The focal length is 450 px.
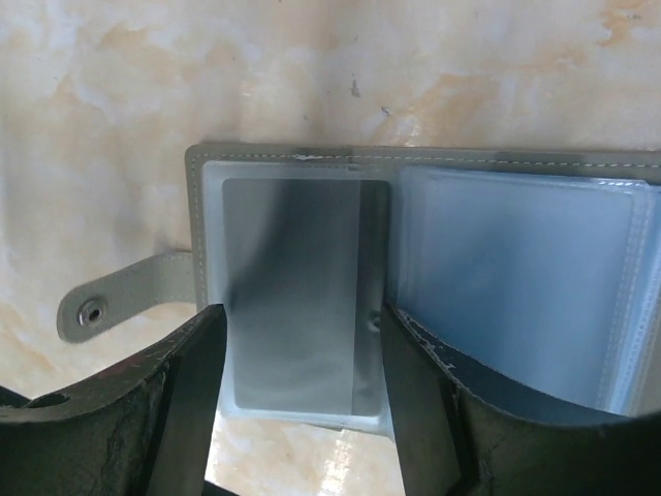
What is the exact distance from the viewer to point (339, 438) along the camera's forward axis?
175 mm

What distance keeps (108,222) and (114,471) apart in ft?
0.45

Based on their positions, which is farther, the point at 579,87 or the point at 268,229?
the point at 268,229

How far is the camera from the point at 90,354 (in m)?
0.20

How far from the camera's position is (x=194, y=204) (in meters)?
0.16

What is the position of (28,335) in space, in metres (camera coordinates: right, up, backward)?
(-0.147, -0.042, -0.210)

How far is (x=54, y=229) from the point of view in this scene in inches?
7.37

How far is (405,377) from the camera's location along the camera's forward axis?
0.372 feet

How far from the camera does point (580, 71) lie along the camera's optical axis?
0.398ft

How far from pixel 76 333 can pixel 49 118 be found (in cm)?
9.0

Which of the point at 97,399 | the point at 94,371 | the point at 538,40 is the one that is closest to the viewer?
the point at 97,399

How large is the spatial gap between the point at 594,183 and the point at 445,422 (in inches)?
3.27

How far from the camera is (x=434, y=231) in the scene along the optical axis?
0.14 meters

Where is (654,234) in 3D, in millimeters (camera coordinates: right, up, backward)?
(87, 4, -122)

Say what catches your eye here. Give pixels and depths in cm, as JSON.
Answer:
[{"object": "snap", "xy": [92, 313], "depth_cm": 14.5}, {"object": "grey card", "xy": [301, 279], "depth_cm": 14.8}]

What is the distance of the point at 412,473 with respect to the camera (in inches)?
4.16

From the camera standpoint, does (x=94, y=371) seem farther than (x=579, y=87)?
Yes

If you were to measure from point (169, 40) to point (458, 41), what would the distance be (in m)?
0.10
